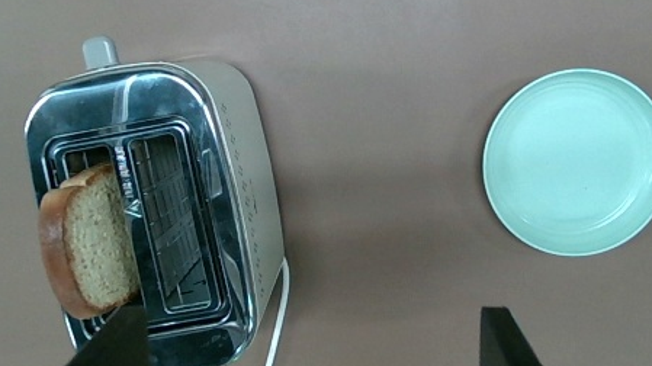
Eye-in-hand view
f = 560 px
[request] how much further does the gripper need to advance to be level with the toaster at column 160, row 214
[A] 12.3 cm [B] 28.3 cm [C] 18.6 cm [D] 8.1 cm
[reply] [B]
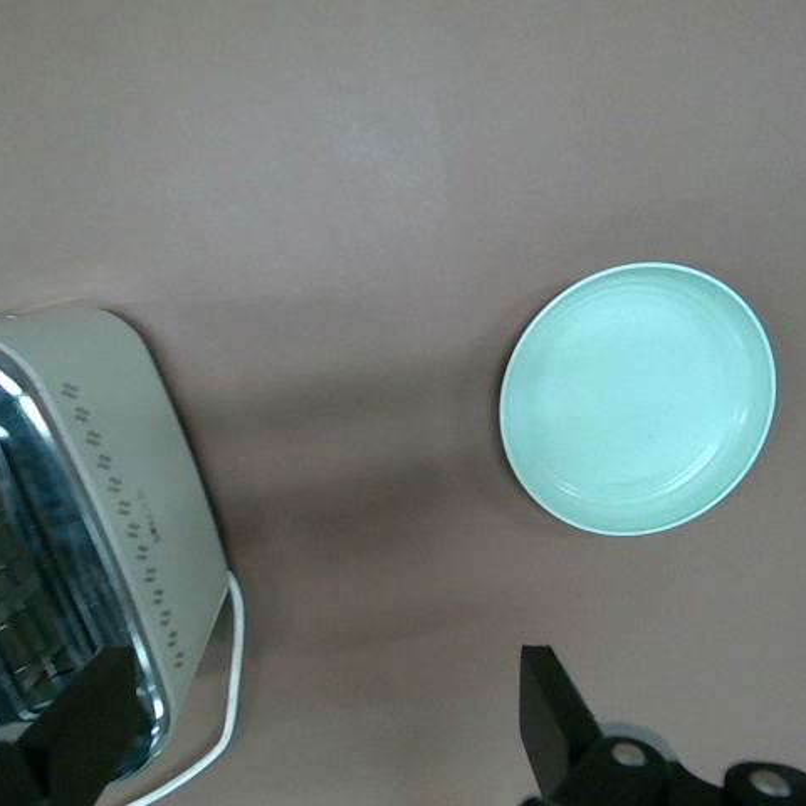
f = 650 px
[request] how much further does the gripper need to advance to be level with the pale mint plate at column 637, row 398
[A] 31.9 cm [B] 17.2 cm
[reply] [A]
